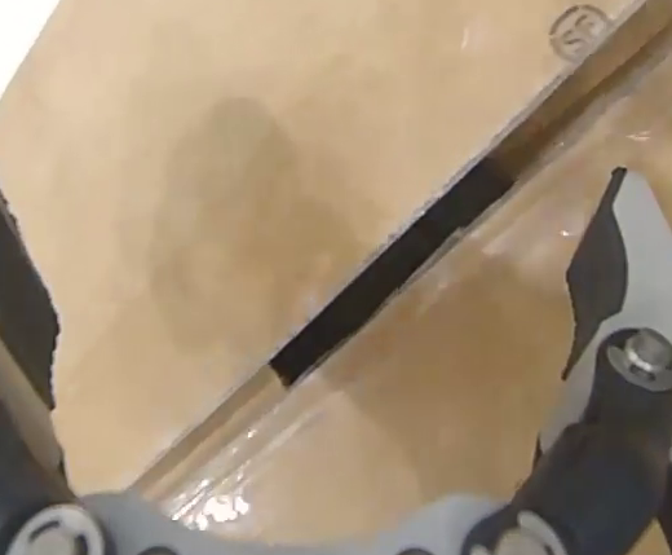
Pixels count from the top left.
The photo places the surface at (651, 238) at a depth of 105 millimetres.
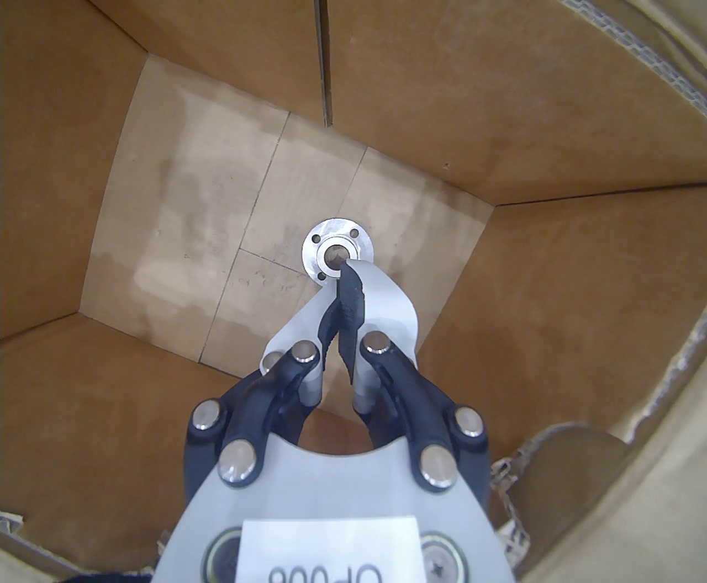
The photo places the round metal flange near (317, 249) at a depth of 203 millimetres.
